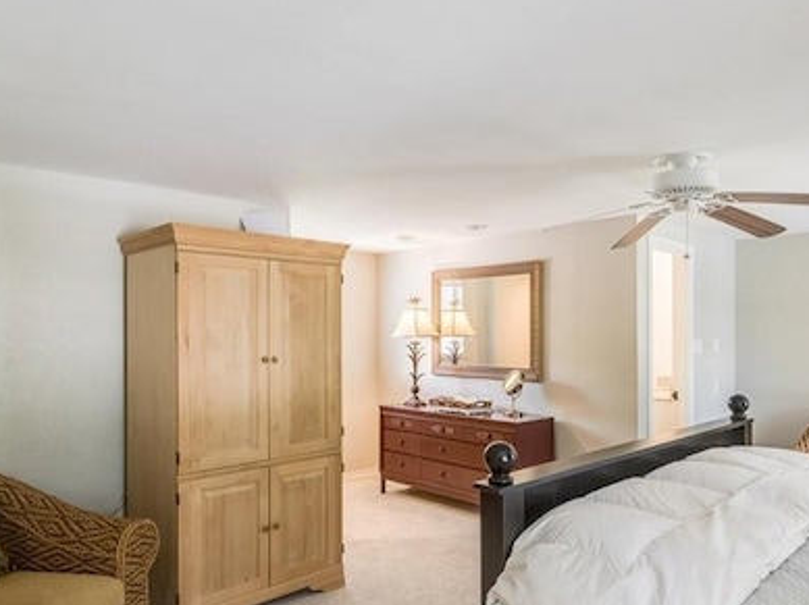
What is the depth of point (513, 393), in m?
4.84
